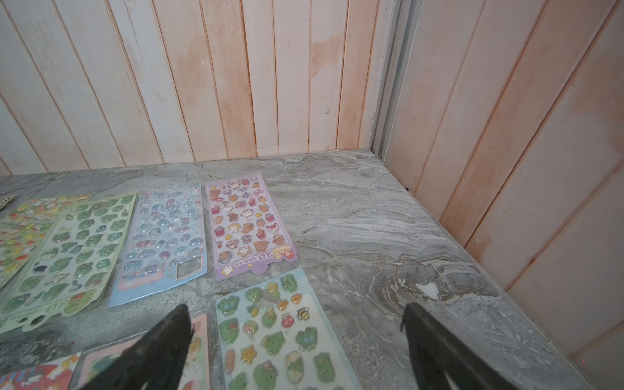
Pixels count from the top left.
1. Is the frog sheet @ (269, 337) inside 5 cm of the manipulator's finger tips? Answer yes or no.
no
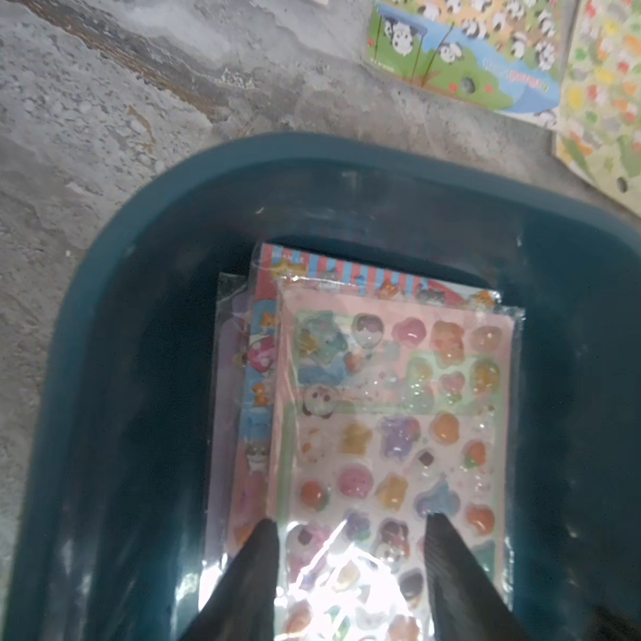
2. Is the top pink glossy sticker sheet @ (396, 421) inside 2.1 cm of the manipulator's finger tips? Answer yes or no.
no
